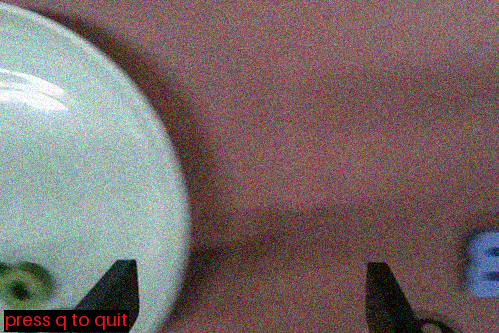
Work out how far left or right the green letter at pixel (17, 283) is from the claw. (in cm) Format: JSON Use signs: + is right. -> {"right_cm": -12.7}
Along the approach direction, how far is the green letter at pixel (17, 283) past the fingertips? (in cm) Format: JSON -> {"result_cm": 5.3}
